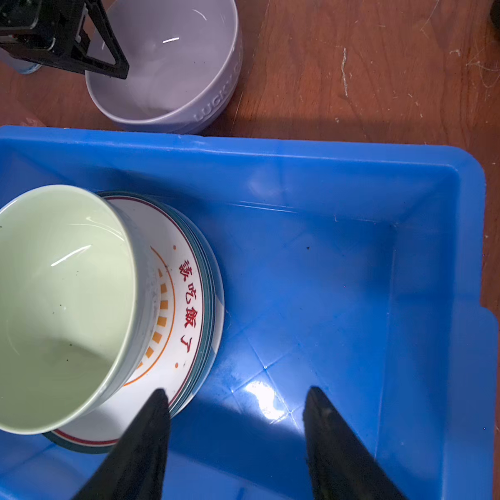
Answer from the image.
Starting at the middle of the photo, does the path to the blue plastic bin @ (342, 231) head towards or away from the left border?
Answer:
Away from
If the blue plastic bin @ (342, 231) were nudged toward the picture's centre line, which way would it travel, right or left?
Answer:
Left
